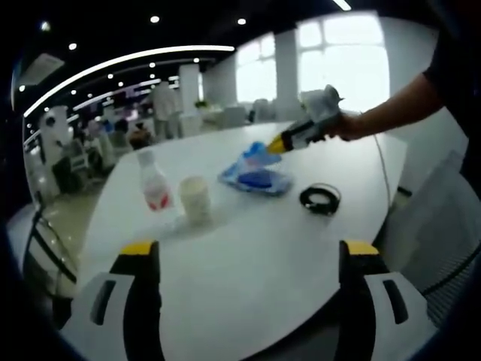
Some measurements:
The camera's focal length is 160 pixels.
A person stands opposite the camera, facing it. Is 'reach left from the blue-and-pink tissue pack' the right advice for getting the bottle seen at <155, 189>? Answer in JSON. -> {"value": "no"}
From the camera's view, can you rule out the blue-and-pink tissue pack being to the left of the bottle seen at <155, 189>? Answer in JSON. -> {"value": "yes"}
